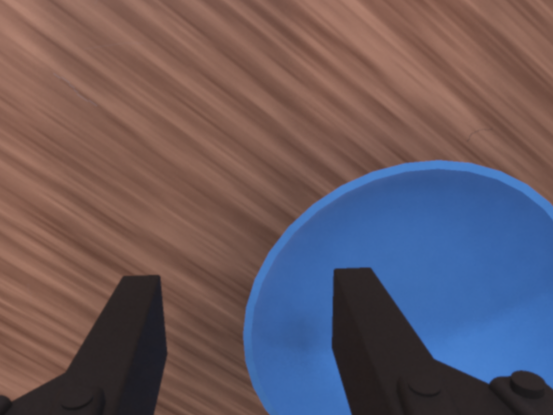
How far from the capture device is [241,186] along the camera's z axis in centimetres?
21.1

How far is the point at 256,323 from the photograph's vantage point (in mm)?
197

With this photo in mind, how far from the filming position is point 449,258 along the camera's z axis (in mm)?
227

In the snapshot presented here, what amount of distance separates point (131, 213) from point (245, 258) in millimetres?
51

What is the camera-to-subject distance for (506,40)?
20.5cm

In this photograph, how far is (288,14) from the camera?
0.192 meters

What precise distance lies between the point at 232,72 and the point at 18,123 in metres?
0.084

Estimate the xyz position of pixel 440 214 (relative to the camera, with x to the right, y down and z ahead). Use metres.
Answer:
(0.067, 0.003, 0.217)

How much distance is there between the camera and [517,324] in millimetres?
227

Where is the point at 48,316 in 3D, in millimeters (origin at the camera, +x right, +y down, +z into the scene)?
(-99, 47, 218)

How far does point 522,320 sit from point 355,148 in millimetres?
102

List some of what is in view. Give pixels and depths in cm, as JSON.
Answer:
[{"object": "bowl", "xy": [438, 266], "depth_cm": 22.8}]

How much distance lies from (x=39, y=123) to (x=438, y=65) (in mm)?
156

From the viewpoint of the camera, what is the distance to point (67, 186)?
0.202 meters

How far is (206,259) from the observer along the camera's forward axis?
0.717 ft
